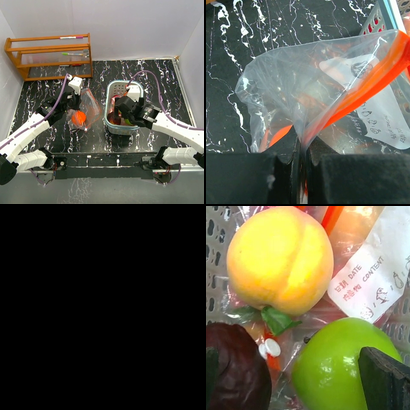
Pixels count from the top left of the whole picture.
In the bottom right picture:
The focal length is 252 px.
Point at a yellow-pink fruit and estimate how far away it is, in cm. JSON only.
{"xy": [280, 259], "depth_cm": 16.4}
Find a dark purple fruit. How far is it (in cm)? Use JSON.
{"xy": [235, 385], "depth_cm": 16.4}
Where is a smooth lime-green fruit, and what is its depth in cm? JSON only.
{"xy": [337, 379], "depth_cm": 15.1}
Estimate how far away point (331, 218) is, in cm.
19.1
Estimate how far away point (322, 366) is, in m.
0.15
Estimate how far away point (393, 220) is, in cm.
17.8
